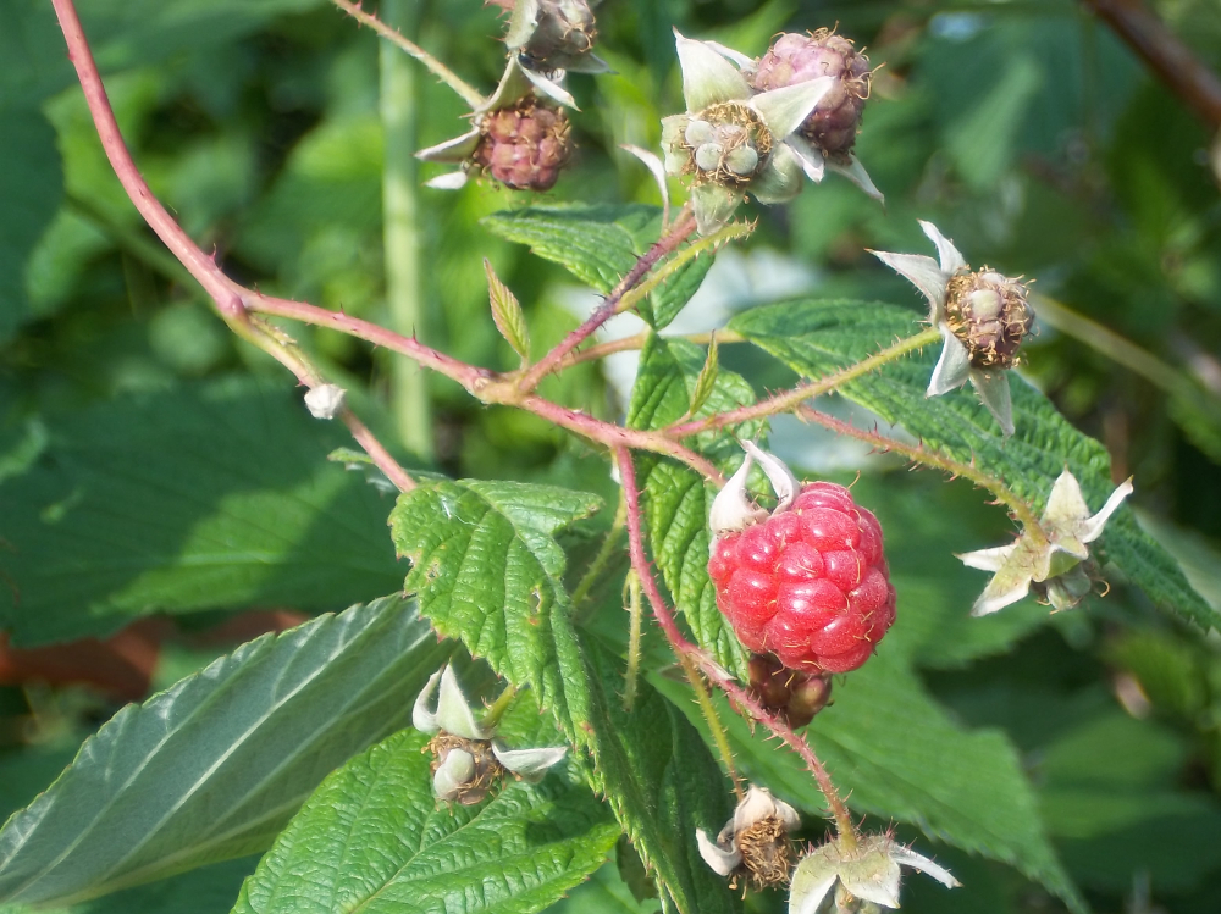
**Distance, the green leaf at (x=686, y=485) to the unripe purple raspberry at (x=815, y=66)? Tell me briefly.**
Just about 3.9 cm.

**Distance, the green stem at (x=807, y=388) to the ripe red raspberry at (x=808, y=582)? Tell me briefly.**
Just about 1.8 cm.

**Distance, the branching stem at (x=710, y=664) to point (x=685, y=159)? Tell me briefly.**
Just about 4.4 cm.

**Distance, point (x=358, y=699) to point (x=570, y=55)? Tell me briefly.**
Just about 6.4 cm.

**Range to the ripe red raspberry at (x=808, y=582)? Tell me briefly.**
The ripe red raspberry at (x=808, y=582) sits about 14.2 cm away.

